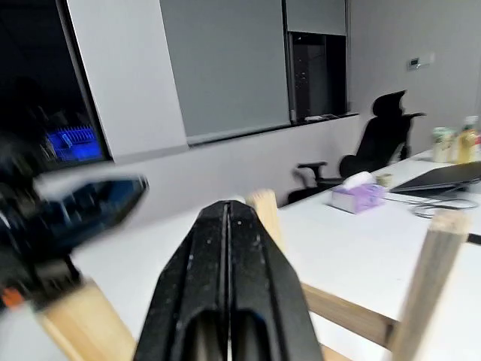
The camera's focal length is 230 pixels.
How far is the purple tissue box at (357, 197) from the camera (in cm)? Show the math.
True span ≈ 7.4 cm
Edge pixels: (357, 187), (359, 212)
Span in the image = sqrt((359 - 357)^2 + (212 - 187)^2) = 25 px
Distance from the camera = focal length * true span / span in the image = 230 * 7.4 / 25 = 68.1 cm
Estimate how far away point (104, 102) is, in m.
1.186
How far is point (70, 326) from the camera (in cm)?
13.0
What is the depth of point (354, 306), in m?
0.198
